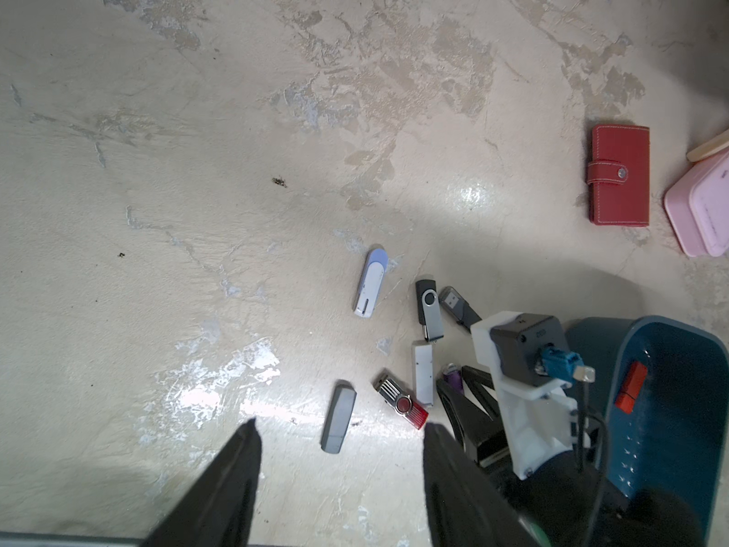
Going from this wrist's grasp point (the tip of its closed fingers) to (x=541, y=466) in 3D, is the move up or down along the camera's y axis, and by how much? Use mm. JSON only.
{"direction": "down", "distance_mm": 64}

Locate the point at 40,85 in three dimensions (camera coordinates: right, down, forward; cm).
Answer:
(-23.7, -12.8, 20.8)

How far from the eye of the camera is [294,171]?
10.37 inches

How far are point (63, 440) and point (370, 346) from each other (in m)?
0.241

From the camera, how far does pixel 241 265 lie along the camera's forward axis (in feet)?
0.821

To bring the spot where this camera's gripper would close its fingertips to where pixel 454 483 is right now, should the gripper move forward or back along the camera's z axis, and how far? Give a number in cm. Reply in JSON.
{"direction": "back", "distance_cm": 2.3}

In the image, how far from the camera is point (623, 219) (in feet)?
1.159

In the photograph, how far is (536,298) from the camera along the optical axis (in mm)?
342

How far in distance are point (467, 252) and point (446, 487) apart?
261 mm

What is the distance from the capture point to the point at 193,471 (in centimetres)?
24.1

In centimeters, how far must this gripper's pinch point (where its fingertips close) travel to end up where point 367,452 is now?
21.7

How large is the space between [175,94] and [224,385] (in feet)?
0.732

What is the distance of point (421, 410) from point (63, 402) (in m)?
0.285

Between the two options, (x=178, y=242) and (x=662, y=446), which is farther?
(x=662, y=446)

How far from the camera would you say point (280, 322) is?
26.0cm

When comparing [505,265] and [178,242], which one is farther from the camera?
[505,265]

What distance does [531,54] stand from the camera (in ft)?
1.102

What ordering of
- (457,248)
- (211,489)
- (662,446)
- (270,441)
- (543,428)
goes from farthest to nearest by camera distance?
(662,446), (457,248), (270,441), (543,428), (211,489)

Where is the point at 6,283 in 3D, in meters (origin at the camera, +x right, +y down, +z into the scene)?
(-0.253, 0.007, 0.203)

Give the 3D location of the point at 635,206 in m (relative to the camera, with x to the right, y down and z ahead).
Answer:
(0.302, -0.071, 0.357)

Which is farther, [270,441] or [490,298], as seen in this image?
[490,298]

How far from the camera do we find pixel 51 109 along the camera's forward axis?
0.210 metres

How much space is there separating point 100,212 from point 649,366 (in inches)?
22.93

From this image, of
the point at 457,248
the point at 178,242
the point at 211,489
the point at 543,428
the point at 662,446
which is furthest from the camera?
the point at 662,446

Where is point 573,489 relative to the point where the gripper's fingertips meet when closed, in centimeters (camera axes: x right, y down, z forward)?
(12.5, 6.8, 8.9)

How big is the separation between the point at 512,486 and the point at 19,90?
16.79 inches

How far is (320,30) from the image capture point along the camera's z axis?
26.9cm
